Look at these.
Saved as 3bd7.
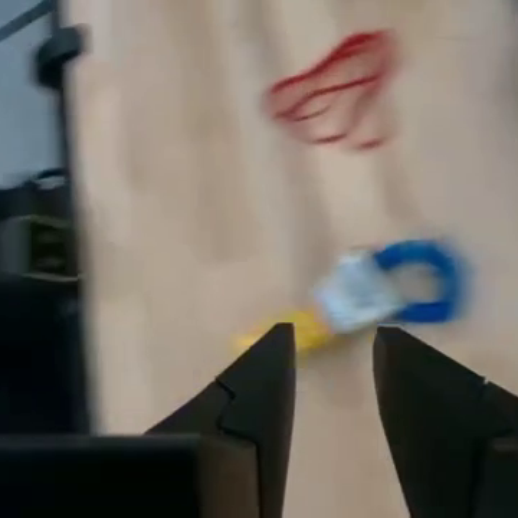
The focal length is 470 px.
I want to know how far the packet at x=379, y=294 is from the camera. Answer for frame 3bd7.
9.5 inches

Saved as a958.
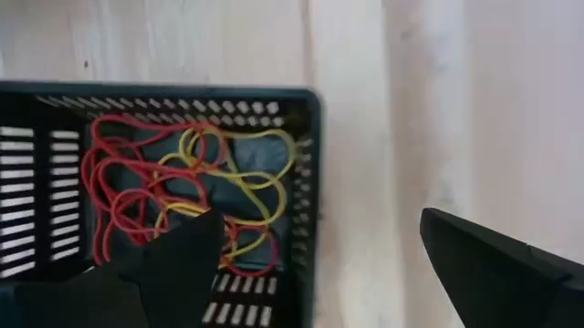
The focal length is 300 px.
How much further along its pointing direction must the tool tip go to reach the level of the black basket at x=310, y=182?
1.3 inches

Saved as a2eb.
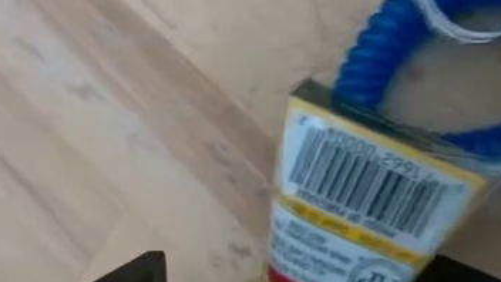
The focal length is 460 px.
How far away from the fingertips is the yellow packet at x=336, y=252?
1.1 inches

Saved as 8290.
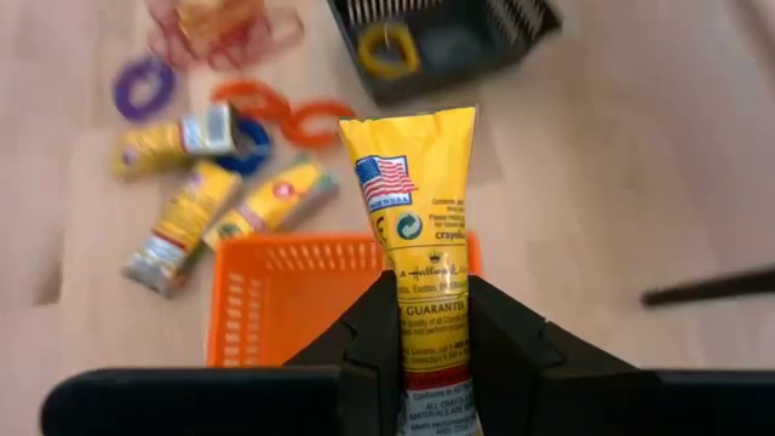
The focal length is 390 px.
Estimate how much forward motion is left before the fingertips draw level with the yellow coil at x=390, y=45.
10.4 inches

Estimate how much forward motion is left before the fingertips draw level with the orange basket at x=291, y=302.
5.4 inches

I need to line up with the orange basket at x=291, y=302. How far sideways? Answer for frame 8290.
left: 3.1 inches

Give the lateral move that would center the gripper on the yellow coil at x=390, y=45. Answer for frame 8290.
left: 0.4 inches

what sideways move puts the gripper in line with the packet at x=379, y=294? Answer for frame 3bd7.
right: 1.4 inches

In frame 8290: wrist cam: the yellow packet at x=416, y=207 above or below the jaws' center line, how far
up: 1.0 inches

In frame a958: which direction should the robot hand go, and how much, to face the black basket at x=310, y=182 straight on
left: 0.1 inches and up: 0.0 inches

